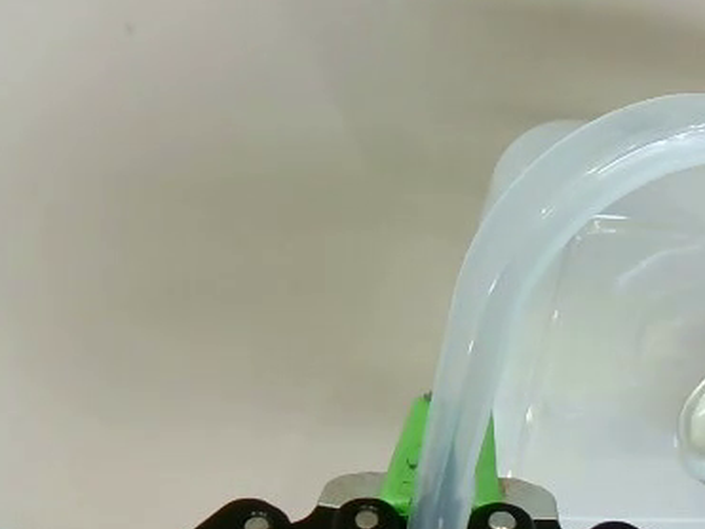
Of the spot at x=175, y=488 and the spot at x=230, y=107, the more distant from the viewpoint is the spot at x=175, y=488.
Seen from the camera, the spot at x=242, y=324 lies at a depth of 36.1 cm.
The spot at x=171, y=482 is more remote from the camera than the spot at x=33, y=10 by 9.4 cm.
